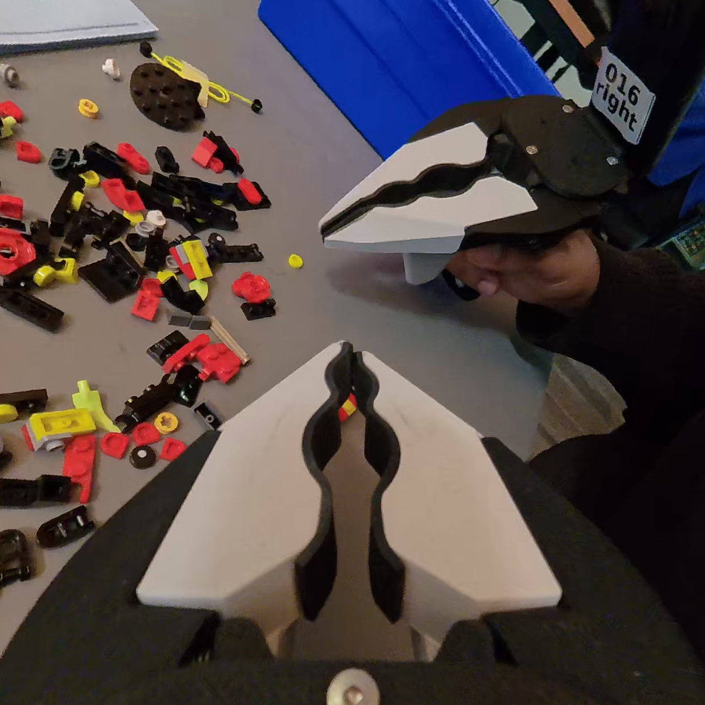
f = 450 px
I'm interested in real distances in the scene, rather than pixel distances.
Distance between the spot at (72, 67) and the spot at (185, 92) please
approximately 2.0 inches
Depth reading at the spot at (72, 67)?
approximately 9.2 inches
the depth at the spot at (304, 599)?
approximately 2.7 inches
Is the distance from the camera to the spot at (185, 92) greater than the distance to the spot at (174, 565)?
yes
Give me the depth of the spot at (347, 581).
approximately 6.9 inches
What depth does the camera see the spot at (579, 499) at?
approximately 10.8 inches
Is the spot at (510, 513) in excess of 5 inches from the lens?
no
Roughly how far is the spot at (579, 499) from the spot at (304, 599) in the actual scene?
approximately 10.4 inches
